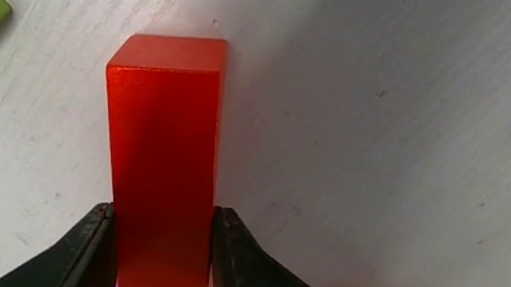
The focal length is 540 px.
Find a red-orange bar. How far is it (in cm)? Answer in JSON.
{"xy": [163, 78], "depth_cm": 11.3}
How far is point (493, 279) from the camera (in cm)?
15.3
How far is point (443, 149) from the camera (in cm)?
13.8
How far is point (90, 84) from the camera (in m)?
0.147
